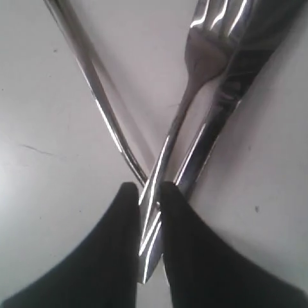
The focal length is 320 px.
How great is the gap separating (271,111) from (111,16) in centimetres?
10.3

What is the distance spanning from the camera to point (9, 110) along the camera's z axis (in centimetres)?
23.1

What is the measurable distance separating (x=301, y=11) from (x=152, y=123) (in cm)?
8.6

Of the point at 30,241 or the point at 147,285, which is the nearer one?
the point at 147,285

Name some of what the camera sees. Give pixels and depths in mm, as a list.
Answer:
- fork [207, 52]: 148 mm
- faint hairline scratch [31, 147]: 225 mm

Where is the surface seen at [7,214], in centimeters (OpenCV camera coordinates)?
(-11.5, 4.8, 24.8)

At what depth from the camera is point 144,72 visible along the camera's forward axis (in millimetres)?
174

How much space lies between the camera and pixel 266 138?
148 millimetres

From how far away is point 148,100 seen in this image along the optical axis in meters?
0.175

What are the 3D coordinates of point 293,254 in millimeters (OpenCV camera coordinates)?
(64, 46, 151)

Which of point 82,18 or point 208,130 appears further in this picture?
point 82,18

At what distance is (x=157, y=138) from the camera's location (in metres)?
0.174

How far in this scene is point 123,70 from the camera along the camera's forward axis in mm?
180

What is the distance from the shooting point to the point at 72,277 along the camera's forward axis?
7.2 centimetres

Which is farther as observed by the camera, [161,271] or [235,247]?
[161,271]

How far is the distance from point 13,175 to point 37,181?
0.026m

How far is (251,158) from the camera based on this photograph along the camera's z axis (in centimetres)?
15.3

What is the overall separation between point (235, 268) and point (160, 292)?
0.413 ft
